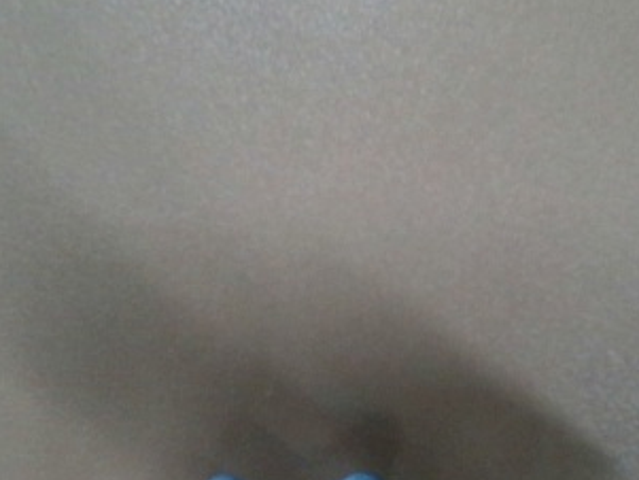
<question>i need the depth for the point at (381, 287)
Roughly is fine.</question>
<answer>I'd say 13 centimeters.</answer>
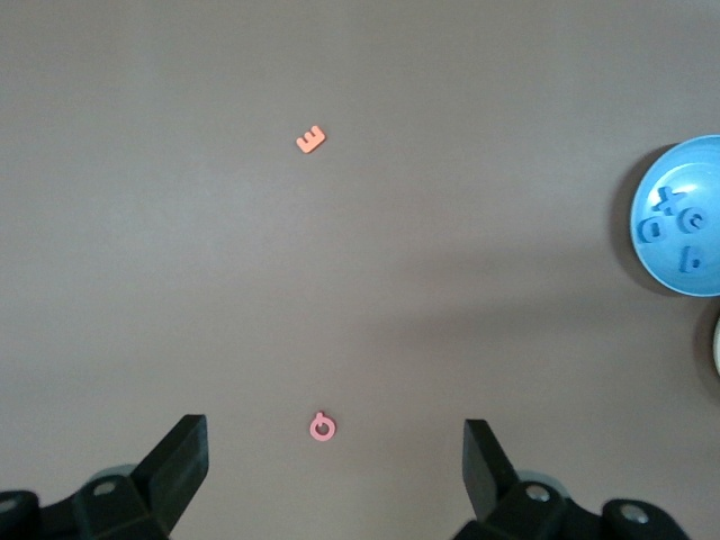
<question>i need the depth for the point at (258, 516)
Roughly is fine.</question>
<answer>I'd say 59 centimeters.</answer>
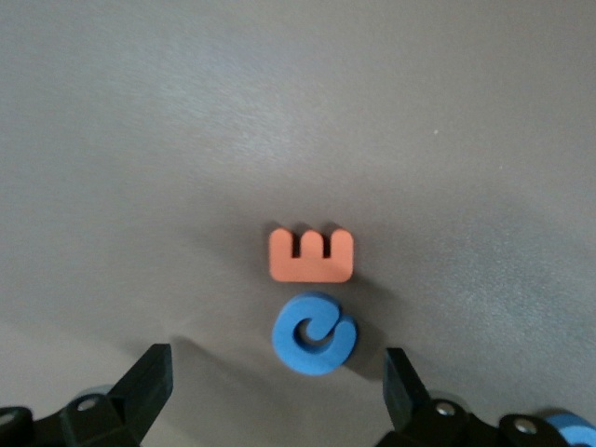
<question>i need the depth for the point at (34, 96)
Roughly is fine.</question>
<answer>I'd say 14 centimeters.</answer>
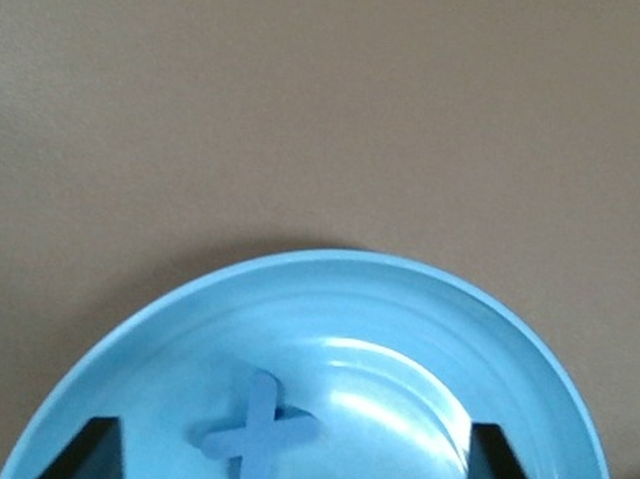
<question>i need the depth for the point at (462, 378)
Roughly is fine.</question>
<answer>I'd say 22 centimeters.</answer>
